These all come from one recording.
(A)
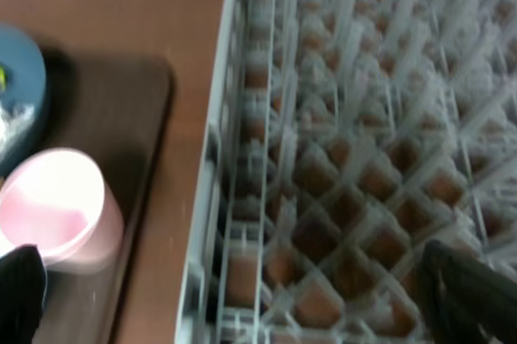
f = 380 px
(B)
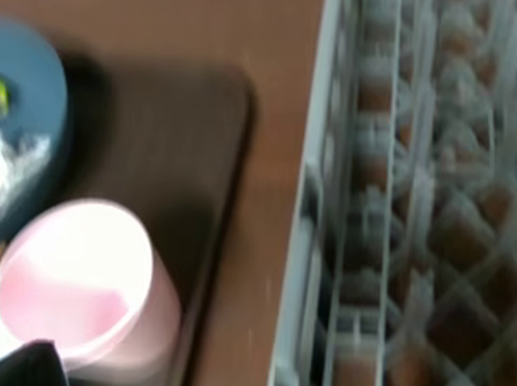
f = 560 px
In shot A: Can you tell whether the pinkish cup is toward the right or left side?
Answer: left
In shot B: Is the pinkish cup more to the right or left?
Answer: left
